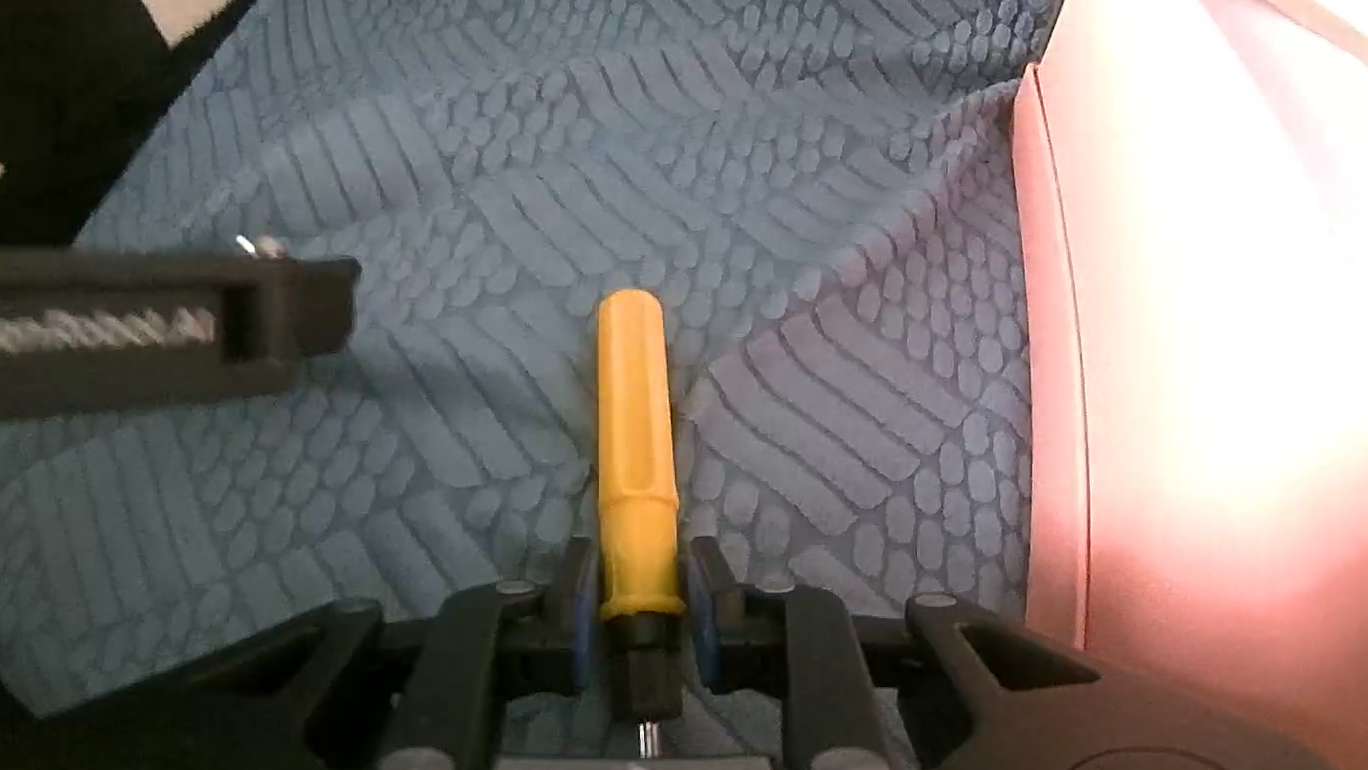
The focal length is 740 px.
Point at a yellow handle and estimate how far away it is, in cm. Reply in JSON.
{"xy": [636, 492], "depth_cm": 13.8}
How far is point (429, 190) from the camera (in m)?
0.234
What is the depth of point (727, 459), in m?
0.177
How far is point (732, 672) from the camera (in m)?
0.093
